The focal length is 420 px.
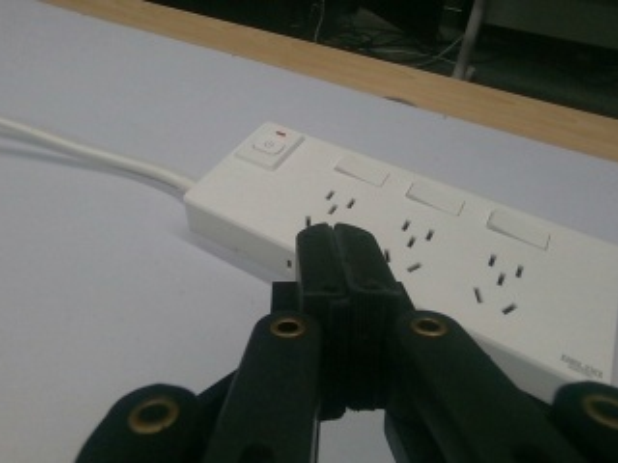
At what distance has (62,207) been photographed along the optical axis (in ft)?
0.823

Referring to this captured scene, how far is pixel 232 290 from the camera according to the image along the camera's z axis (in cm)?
21.6

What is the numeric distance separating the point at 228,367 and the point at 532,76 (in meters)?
1.915

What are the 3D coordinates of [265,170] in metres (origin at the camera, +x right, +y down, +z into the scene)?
(-0.025, -0.035, 0.241)

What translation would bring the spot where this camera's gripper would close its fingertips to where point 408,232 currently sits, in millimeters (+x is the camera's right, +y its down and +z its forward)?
(47, -6, 101)

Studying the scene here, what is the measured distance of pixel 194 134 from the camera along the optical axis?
304 mm

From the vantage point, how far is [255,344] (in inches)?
2.72

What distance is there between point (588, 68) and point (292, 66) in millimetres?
1804

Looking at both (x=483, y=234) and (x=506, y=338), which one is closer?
(x=506, y=338)

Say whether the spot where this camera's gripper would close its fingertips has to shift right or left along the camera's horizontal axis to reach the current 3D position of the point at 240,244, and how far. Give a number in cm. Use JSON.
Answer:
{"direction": "left", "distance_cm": 3.9}

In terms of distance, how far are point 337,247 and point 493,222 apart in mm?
143

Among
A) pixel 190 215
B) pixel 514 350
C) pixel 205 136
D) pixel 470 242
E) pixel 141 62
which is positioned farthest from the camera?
pixel 141 62

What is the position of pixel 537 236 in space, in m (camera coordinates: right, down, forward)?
(0.113, 0.002, 0.214)

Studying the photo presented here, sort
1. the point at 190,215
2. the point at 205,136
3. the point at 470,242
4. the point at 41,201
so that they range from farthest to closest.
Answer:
the point at 205,136
the point at 41,201
the point at 190,215
the point at 470,242

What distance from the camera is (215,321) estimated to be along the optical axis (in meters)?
0.203

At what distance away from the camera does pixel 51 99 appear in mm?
332

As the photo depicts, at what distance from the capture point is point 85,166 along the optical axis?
0.277 metres

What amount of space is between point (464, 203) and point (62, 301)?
0.215 meters

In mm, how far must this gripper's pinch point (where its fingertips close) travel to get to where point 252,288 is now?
112

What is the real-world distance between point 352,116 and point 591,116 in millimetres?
211

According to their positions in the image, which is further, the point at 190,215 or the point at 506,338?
the point at 190,215

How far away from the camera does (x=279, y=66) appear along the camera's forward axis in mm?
407

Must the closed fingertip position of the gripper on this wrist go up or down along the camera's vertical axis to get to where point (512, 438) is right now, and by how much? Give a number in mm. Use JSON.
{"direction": "down", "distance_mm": 18}

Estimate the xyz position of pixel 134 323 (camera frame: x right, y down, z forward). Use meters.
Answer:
(-0.086, 0.045, 0.200)

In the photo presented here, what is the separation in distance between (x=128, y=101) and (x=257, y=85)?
106mm

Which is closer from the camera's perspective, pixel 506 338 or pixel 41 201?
pixel 506 338

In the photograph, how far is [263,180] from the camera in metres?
0.236
